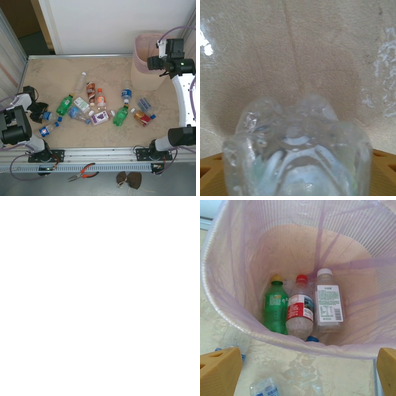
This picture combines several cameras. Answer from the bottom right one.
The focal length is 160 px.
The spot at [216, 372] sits 74 millimetres from the camera.
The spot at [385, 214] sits 239 millimetres from the camera.
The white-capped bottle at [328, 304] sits 368 millimetres from the camera.
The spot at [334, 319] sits 351 millimetres from the camera.
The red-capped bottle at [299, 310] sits 357 millimetres from the camera.
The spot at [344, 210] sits 269 millimetres from the camera.
